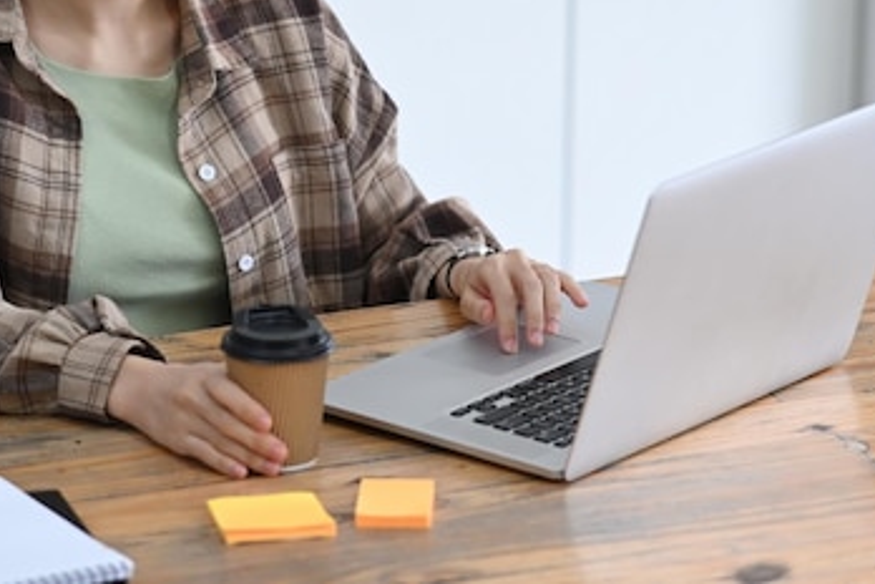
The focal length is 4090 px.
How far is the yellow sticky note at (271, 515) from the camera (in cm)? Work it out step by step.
Edges: (213, 522), (329, 513)
Actual size: about 8.1 cm
Size in pixels = sqrt((329 - 213)^2 + (522 - 513)^2) = 116 px
Depth = focal length * actual size / size in pixels = 4090 * 8.1 / 116 = 285.6 cm
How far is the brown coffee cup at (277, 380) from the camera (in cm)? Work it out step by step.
Edges: (302, 309), (284, 471)
Actual size: about 11.7 cm
Size in pixels = sqrt((302 - 284)^2 + (471 - 309)^2) = 163 px
Depth = focal length * actual size / size in pixels = 4090 * 11.7 / 163 = 293.6 cm
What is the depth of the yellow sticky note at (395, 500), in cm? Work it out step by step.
Edges: (355, 503), (435, 503)
Actual size: about 5.7 cm
Size in pixels = 435 - 355 = 80 px
Depth = focal length * actual size / size in pixels = 4090 * 5.7 / 80 = 291.4 cm
